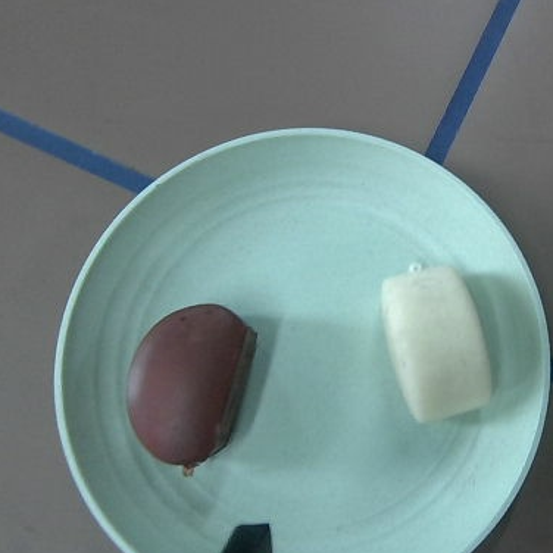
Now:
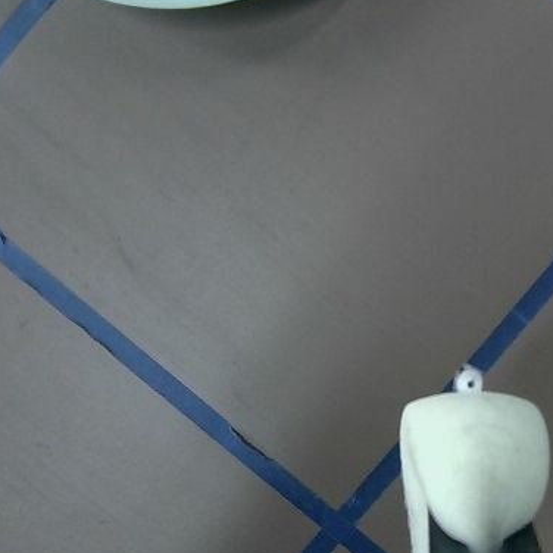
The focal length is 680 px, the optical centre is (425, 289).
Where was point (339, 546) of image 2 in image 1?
out of view
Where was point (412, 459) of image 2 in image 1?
out of view
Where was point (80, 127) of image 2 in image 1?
out of view
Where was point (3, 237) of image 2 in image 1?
out of view
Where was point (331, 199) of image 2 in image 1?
out of view
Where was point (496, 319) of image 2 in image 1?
out of view
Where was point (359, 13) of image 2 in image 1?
[530, 521]
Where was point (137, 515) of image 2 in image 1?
out of view
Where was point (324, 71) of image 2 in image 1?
out of view
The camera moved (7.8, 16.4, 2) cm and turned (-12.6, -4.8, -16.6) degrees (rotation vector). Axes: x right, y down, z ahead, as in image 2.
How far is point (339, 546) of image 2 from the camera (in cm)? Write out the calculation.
Match in image 1: out of view, so can't triangulate
Estimated depth ≈ 29.7 cm
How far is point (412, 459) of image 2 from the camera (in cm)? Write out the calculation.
Match in image 1: out of view, so can't triangulate
Estimated depth ≈ 15.6 cm
